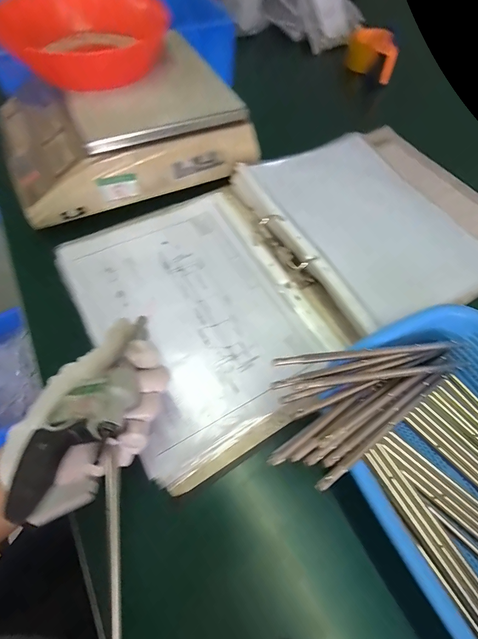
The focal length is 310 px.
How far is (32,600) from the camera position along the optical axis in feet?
1.199

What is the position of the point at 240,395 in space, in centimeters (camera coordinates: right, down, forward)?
(0.2, 7.9, 32.1)

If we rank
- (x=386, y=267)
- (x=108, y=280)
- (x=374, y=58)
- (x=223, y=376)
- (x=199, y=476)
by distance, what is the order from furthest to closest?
(x=374, y=58) > (x=386, y=267) > (x=108, y=280) > (x=223, y=376) > (x=199, y=476)

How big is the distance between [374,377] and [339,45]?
807 mm

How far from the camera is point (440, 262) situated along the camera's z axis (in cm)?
41.6

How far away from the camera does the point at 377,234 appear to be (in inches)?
17.32

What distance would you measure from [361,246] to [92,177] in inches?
14.47

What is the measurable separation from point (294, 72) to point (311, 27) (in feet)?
0.298

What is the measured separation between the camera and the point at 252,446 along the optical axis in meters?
0.304

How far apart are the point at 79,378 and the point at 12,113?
0.470m

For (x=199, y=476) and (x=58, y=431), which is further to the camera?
(x=199, y=476)

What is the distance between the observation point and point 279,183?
0.450 meters

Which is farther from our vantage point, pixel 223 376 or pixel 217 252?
pixel 217 252

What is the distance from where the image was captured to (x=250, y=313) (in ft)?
1.218

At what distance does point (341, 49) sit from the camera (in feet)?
2.328

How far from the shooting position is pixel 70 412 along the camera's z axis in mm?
209

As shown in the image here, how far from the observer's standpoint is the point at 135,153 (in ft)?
1.257

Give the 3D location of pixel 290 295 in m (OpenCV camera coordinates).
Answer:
(0.065, -0.029, 0.385)

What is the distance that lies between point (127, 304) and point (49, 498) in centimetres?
23.3

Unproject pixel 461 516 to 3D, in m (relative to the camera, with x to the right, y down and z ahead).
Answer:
(0.199, 0.176, 0.273)

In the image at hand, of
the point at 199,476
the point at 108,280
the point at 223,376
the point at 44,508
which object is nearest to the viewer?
the point at 44,508

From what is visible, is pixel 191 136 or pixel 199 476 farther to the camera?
pixel 191 136

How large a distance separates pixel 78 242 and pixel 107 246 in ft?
0.128
